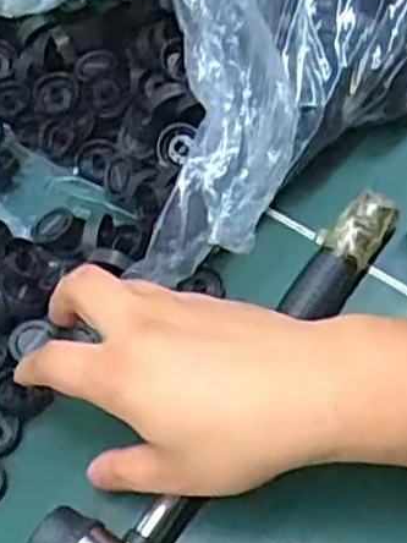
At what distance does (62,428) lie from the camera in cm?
41.3

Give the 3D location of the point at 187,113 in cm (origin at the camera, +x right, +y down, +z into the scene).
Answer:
(-0.9, -8.5, 46.4)

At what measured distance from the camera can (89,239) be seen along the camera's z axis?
1.473 feet

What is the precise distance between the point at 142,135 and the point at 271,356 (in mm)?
202

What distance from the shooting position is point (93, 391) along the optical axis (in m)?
0.352

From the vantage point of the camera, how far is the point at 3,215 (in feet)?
1.585

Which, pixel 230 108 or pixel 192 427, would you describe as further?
pixel 230 108

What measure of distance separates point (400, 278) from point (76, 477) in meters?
0.195

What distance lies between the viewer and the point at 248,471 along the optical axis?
0.329m

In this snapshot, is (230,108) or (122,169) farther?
(122,169)

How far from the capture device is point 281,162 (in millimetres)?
400

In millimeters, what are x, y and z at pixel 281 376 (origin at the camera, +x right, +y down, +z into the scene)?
(30, 40, 319)

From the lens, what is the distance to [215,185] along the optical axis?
0.416 meters

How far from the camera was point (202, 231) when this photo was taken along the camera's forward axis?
42.4 cm

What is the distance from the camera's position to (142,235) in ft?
1.507

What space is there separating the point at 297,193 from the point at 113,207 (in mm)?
102

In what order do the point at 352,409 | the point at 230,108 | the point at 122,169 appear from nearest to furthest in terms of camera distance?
the point at 352,409 → the point at 230,108 → the point at 122,169

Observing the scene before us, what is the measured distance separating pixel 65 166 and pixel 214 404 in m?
0.218

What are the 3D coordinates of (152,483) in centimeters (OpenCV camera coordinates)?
(-2.2, 9.0, 35.6)

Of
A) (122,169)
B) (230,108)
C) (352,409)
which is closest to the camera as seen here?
(352,409)

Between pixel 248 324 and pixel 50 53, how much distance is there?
24.9 cm

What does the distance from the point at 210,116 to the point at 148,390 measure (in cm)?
15.5

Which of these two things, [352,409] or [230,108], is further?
[230,108]
